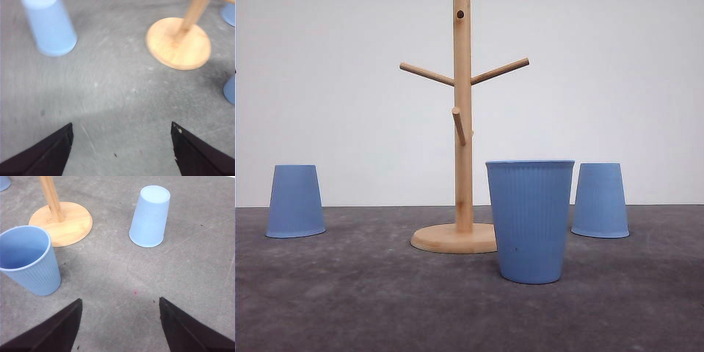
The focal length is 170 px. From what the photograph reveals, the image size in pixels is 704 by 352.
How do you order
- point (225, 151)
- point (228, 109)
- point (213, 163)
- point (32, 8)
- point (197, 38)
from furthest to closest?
point (197, 38)
point (228, 109)
point (225, 151)
point (32, 8)
point (213, 163)

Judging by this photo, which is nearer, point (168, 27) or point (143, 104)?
point (143, 104)

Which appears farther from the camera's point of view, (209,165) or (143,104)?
(143,104)

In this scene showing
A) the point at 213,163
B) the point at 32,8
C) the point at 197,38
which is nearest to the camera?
the point at 213,163

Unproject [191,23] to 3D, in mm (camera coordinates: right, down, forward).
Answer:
(140, -130, 338)

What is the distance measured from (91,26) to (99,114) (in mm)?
219

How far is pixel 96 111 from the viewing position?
313mm

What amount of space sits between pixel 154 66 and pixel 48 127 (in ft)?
0.81

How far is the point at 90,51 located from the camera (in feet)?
1.22

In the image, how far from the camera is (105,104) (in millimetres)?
320

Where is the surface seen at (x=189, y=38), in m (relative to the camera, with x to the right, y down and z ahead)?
(0.160, -0.117, 0.397)

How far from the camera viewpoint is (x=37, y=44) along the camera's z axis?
352 mm

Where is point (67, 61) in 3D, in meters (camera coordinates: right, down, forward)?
(-0.117, -0.055, 0.354)

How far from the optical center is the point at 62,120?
0.981ft

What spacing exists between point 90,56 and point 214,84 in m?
0.28

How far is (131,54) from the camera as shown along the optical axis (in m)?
0.38

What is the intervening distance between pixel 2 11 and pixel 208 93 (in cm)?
50.8

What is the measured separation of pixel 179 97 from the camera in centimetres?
34.2

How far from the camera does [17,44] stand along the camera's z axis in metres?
0.36

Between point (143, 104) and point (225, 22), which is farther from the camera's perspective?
point (225, 22)

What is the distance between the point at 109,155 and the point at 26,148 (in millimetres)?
136

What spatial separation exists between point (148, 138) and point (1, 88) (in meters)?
0.29

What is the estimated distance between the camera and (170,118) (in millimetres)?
321
